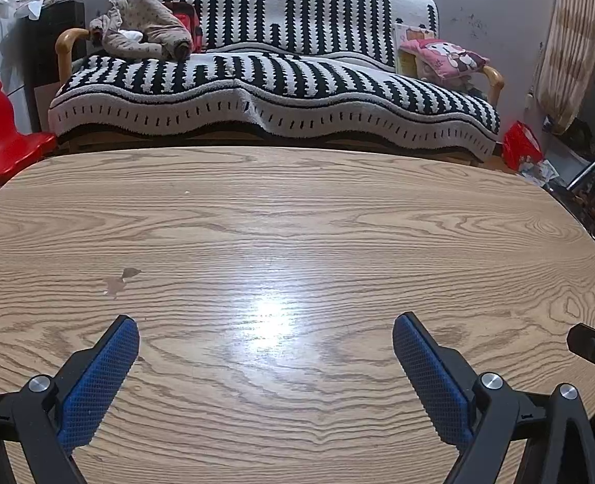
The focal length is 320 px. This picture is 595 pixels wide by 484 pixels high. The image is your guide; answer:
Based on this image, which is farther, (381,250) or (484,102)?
(484,102)

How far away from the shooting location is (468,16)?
4.449 feet

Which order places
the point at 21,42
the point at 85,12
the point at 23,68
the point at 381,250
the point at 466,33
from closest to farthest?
the point at 381,250, the point at 21,42, the point at 23,68, the point at 85,12, the point at 466,33

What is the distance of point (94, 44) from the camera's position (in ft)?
2.64

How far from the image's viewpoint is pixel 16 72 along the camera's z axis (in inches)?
33.08

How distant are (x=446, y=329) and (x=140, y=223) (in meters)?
0.35

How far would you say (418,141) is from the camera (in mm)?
1008

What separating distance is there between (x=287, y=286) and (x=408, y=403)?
15.7 cm

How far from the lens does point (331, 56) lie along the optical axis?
122.3cm

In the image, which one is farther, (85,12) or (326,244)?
(85,12)

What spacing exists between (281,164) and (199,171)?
12.7cm

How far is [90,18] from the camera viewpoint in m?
1.04

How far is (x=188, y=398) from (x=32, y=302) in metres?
0.19

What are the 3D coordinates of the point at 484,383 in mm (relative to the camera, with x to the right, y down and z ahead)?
(53, 39, 71)

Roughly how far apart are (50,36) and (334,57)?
4.272 feet

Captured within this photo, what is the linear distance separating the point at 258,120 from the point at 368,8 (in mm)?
926

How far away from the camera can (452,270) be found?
35.2cm

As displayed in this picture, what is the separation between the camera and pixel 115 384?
8.4cm

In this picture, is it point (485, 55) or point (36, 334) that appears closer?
point (36, 334)

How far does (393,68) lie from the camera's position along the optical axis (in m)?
1.31

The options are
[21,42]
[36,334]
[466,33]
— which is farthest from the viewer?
[466,33]

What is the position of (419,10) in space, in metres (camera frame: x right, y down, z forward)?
(0.658, -1.149, 1.211)

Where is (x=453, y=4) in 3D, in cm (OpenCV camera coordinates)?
(96.3, -134.7, 130.3)
